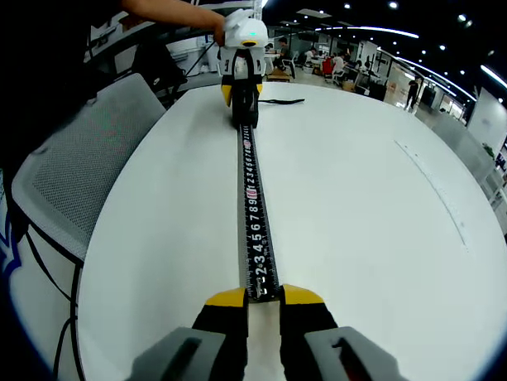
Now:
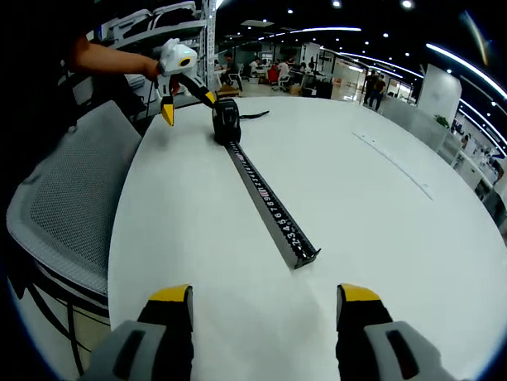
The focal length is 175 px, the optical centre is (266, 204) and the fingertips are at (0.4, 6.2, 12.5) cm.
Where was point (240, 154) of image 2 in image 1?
[248, 141]
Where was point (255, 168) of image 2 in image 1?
[257, 160]
